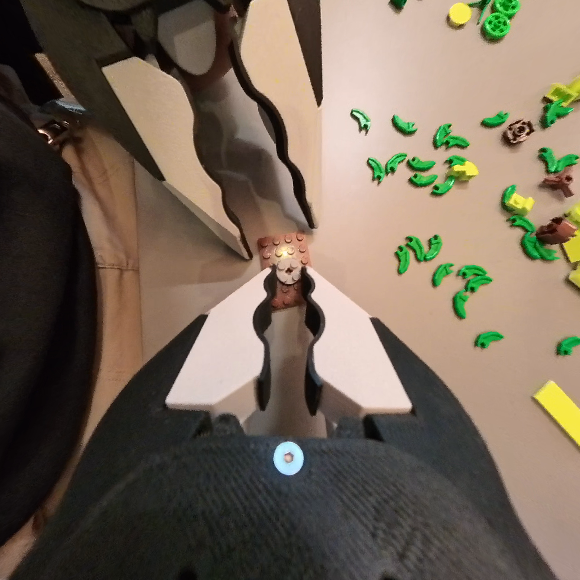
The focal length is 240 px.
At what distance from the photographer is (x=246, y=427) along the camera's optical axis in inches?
6.07

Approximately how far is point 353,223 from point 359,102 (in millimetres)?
89

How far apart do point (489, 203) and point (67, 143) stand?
33.4 cm

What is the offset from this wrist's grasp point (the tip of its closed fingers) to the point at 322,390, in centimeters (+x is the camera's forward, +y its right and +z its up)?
(-8.2, 0.9, -4.3)

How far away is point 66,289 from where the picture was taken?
0.161m

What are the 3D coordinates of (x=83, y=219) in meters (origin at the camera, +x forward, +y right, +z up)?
(0.188, -0.160, 0.055)

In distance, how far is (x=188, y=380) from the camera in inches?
2.74

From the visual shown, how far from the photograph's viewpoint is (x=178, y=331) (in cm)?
15.8

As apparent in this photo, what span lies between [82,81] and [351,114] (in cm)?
15.5

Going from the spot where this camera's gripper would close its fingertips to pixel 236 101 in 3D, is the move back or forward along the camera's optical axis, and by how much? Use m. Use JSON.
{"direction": "forward", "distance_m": 0.019}

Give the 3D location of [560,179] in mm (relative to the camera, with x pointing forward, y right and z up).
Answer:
(166, 184, 75)

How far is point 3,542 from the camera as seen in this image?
0.158 meters

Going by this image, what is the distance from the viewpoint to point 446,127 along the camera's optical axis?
17.0 centimetres

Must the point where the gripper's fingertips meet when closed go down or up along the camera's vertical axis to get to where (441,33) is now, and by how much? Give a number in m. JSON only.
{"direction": "up", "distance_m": 0.175}

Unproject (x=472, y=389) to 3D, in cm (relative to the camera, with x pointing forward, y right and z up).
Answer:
(15.9, 11.9, -6.5)

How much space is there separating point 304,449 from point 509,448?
0.186m

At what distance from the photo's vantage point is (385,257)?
0.543 ft

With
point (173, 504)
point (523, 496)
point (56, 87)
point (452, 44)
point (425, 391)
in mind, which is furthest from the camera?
point (56, 87)

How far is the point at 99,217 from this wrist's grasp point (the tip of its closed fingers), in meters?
0.166

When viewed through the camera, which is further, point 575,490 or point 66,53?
point 575,490

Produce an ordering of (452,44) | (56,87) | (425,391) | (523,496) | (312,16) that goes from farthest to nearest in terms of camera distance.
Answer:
(56,87) → (452,44) → (523,496) → (312,16) → (425,391)

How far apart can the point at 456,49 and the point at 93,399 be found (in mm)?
375

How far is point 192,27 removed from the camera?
0.102 metres

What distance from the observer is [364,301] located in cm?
16.3

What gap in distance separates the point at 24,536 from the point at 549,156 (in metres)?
0.463

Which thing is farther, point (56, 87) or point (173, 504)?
point (56, 87)

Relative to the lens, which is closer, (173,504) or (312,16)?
(173,504)
